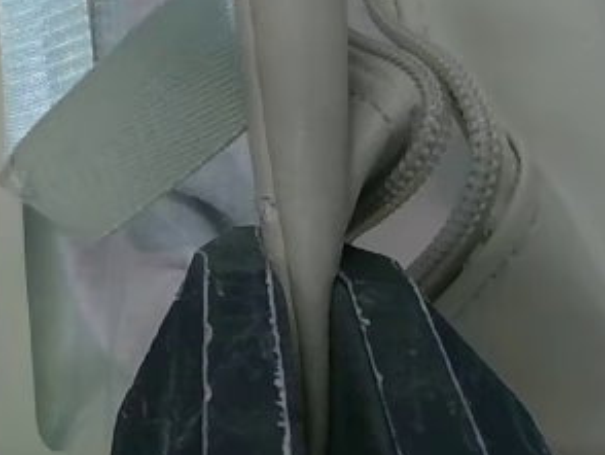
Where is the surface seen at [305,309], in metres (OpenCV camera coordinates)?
(0.000, 0.008, 0.081)

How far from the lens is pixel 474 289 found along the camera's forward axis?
0.328 feet

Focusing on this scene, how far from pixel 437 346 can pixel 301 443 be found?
1.7cm

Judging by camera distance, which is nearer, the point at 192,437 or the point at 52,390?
the point at 192,437

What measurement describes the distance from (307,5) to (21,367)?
143mm

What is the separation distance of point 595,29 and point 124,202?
7.2 centimetres

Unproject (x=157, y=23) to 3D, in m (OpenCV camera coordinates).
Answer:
(-0.018, -0.026, 0.101)

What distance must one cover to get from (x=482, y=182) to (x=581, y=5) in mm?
39

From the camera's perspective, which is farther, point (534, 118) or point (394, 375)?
point (534, 118)

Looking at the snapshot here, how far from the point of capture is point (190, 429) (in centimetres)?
6.4

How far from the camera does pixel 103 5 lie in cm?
17.0

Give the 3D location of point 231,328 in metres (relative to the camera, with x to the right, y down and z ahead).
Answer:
(-0.006, 0.009, 0.073)

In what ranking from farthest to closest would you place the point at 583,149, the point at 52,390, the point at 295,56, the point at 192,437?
1. the point at 52,390
2. the point at 583,149
3. the point at 295,56
4. the point at 192,437

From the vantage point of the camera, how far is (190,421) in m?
0.064

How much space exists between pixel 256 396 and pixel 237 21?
4.3 centimetres

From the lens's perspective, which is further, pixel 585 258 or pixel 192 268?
pixel 585 258

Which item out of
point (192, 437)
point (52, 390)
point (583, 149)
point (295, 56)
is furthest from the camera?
point (52, 390)

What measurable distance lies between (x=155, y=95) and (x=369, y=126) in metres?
0.031

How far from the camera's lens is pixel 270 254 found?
83mm

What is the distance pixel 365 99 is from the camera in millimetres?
94

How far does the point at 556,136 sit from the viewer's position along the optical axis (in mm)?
111

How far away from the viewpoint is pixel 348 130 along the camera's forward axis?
90 mm

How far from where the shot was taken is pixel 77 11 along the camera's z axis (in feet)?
0.542
